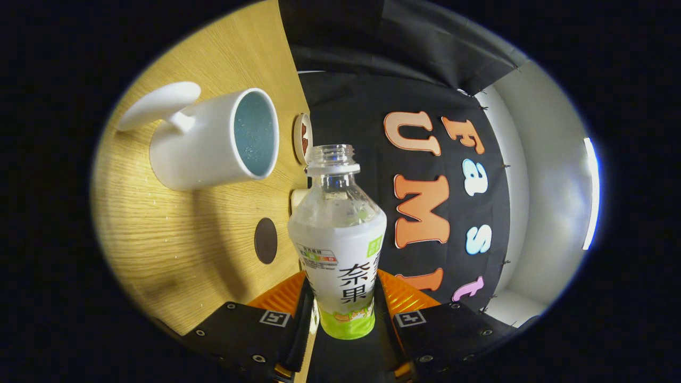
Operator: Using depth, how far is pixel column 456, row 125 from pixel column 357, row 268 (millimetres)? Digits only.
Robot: 1152
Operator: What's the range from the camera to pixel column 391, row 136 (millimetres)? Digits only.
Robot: 765
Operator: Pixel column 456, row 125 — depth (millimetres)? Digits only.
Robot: 829
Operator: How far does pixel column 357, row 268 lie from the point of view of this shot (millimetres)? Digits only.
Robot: 91
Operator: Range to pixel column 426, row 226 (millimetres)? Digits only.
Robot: 707
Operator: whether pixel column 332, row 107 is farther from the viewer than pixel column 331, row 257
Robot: yes
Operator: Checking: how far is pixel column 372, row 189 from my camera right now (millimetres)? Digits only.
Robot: 718
